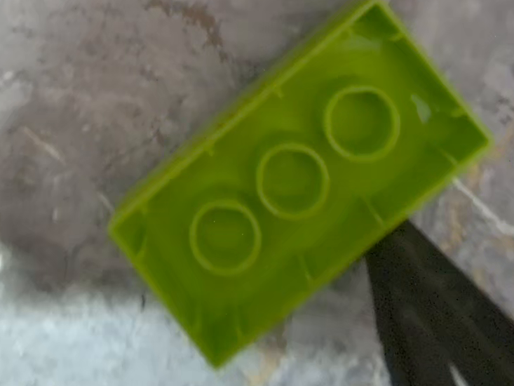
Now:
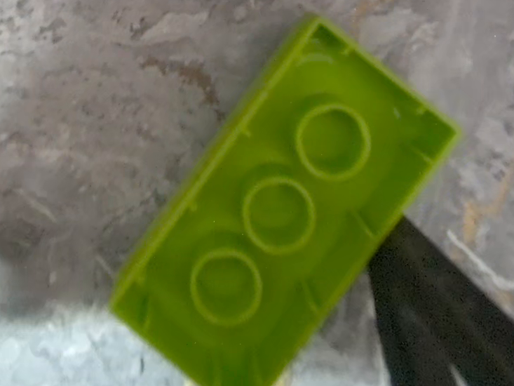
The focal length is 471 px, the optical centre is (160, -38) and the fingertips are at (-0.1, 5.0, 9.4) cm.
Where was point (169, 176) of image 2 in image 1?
[172, 117]
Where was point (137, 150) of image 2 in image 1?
[140, 90]
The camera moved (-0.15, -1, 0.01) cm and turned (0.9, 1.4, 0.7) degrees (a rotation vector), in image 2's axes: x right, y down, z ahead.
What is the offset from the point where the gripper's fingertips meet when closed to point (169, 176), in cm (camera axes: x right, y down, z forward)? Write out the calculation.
Same point in image 1: (172, 117)
Lens distortion: small, but non-square pixels can throw off triangulation
Estimated depth ≈ 9.9 cm
Right of the camera ≈ 0.2 cm
Down from the camera ≈ 4.2 cm
From the fingertips = (right, down, depth) - fingertips = (0.2, 4.2, 9.9) - (-0.1, 5.0, 9.4) = (0.3, -0.8, 0.5) cm
Would the fingertips close on that exact spot? maybe
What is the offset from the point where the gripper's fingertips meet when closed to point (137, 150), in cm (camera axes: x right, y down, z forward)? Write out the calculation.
Same point in image 1: (140, 90)
Lens distortion: small, but non-square pixels can throw off triangulation
Estimated depth ≈ 10.0 cm
Right of the camera ≈ -0.5 cm
Down from the camera ≈ 3.7 cm
From the fingertips = (right, down, depth) - fingertips = (-0.5, 3.7, 10.0) - (-0.1, 5.0, 9.4) = (-0.4, -1.3, 0.6) cm
Would the fingertips close on that exact spot? maybe
